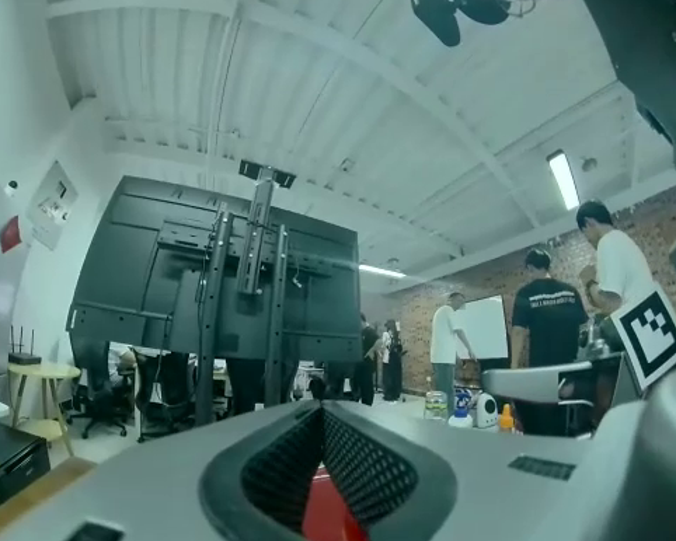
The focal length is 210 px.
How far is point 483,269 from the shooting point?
12.399 feet

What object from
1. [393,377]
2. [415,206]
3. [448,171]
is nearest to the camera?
[448,171]

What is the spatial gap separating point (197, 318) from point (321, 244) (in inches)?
25.72

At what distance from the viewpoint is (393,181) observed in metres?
2.634

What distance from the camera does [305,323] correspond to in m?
0.850

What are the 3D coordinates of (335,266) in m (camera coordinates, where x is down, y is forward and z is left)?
(-0.018, 1.048, 0.010)

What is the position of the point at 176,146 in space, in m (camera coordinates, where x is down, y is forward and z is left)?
(-1.430, 1.840, 1.751)

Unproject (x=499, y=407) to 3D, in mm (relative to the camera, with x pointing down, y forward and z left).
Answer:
(1859, 2267, -2338)

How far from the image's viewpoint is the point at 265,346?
70.5 cm

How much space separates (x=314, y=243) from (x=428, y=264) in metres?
4.571

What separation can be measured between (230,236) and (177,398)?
1618 millimetres

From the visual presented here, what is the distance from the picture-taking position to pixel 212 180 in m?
2.151

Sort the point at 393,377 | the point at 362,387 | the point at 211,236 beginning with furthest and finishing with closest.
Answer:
the point at 393,377 > the point at 362,387 > the point at 211,236

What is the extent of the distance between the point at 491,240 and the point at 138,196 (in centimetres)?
516.2

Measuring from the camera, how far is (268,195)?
0.868m

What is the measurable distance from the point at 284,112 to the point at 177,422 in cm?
290.7

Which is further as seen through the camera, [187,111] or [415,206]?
[415,206]

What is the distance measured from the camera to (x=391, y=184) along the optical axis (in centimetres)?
268.3

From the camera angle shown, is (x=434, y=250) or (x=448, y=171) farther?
(x=434, y=250)

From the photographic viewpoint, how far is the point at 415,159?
2275mm

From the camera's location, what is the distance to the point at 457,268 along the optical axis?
424.2cm

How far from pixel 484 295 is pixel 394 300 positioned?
2369 millimetres

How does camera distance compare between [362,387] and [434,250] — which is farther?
[434,250]
